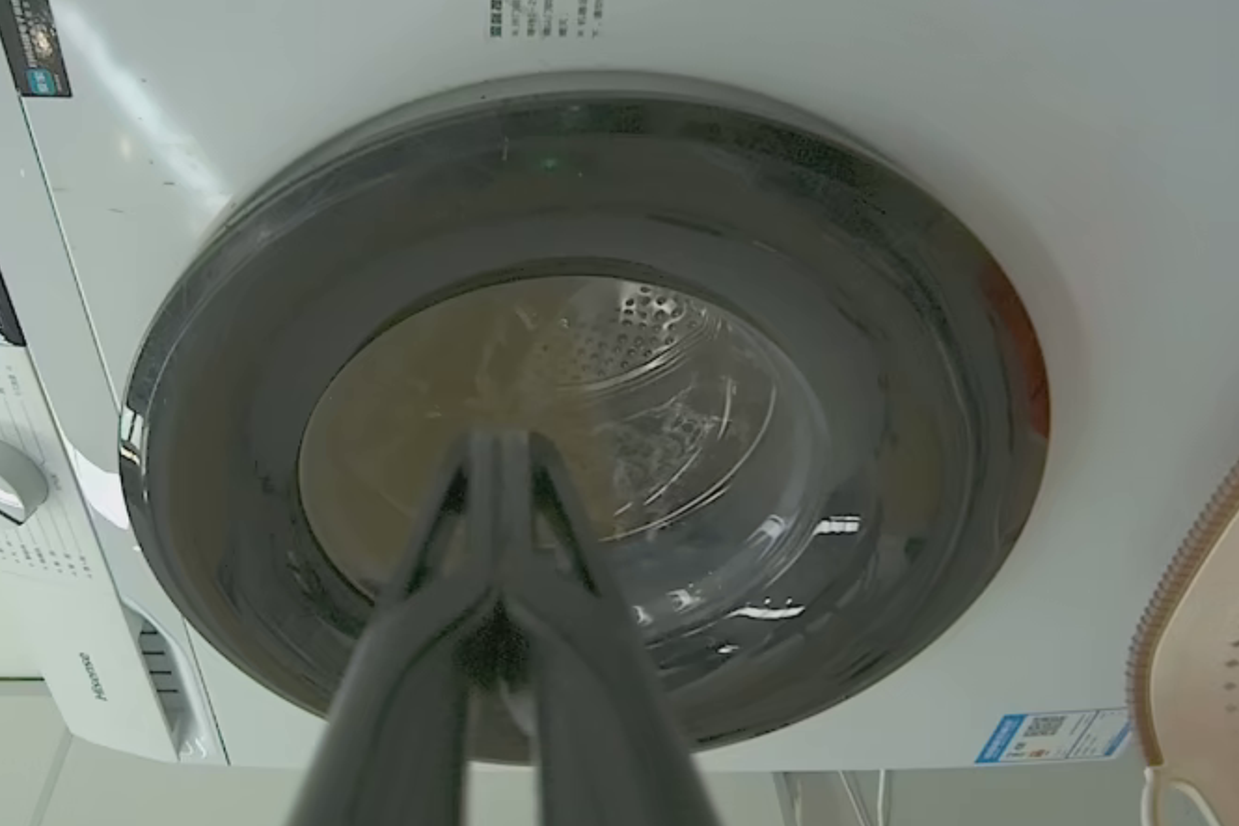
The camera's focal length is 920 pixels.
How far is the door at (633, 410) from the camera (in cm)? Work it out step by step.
True span: about 45.1 cm
Edges: (132, 368), (1044, 446)
Span in pixels = sqrt((1044 - 132)^2 + (446 - 368)^2) = 915 px
Distance = focal length * true span / span in pixels = 920 * 45.1 / 915 = 45.3 cm
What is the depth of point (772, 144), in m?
0.364
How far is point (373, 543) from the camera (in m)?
0.584
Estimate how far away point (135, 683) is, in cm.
65.0
